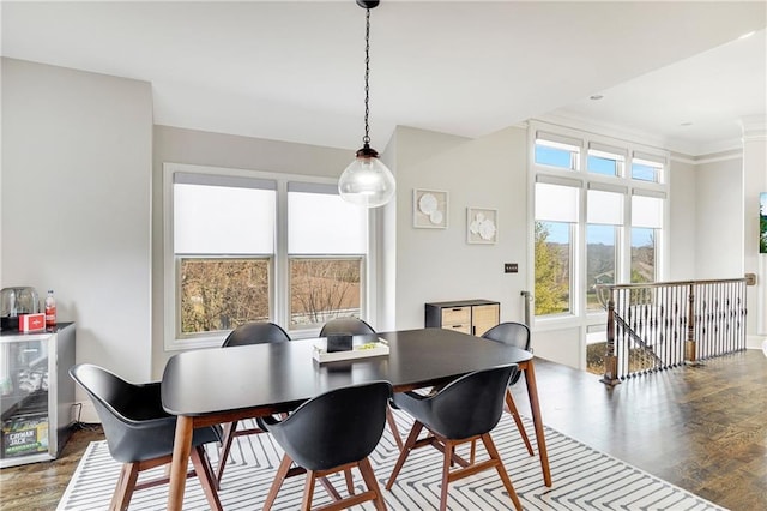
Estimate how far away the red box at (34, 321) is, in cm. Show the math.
Edges: (18, 323), (46, 323)
Actual size ≈ 18.7 cm
Apparent size = 46 - 18 = 28 px
Focal length ≈ 400 px
Distance = focal length · actual size / apparent size = 400 · 18.7 / 28 = 267.1 cm
